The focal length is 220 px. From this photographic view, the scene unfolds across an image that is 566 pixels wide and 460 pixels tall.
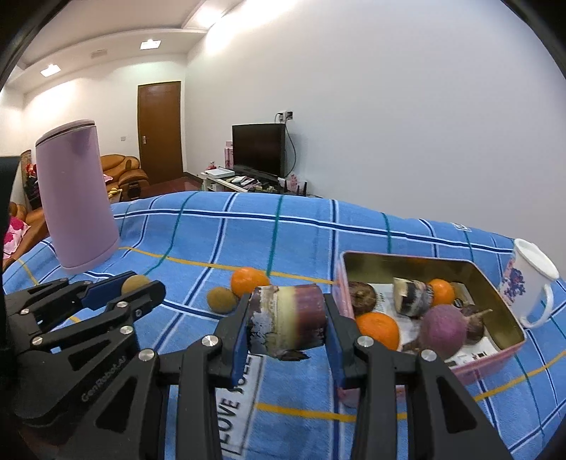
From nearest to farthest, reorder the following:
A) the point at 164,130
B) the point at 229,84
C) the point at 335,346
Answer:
the point at 335,346 → the point at 229,84 → the point at 164,130

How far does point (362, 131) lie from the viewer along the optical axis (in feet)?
3.865

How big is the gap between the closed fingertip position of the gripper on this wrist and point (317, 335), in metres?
0.037

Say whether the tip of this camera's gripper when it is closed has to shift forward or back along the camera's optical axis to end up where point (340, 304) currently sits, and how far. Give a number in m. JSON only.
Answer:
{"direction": "forward", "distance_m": 0.057}

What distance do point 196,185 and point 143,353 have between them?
3991 mm

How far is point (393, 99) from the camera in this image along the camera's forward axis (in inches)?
36.93

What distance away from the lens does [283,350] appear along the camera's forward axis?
0.312 feet

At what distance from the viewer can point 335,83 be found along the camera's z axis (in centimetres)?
116.4

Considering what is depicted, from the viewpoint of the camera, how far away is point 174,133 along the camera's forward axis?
3553 millimetres

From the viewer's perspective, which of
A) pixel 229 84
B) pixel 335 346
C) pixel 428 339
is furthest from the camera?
pixel 229 84

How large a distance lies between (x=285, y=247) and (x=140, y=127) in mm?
4479

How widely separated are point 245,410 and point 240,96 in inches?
102.15

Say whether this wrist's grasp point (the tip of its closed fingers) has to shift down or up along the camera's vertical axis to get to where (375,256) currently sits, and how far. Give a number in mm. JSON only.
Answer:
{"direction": "up", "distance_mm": 23}

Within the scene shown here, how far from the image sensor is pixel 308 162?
1606 millimetres

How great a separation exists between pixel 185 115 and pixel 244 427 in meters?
4.637

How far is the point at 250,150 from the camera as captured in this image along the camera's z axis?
6.176ft

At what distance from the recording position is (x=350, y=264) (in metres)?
0.236

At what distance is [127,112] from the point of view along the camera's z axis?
269.1cm

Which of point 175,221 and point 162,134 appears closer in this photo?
point 175,221

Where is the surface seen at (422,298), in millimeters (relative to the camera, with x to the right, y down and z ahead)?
(139, 55, 182)

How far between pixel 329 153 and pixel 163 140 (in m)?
3.673

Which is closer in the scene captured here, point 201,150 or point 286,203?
point 286,203

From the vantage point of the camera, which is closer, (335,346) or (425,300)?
(335,346)

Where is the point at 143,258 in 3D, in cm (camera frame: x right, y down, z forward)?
(-21.0, 2.2, 27.2)

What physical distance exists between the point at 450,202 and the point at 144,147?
460.7cm

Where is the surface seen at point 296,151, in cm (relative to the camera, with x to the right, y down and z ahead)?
(9.1, -75.5, 166.3)

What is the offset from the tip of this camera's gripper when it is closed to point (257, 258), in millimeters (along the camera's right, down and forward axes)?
(-37, -18, 149)
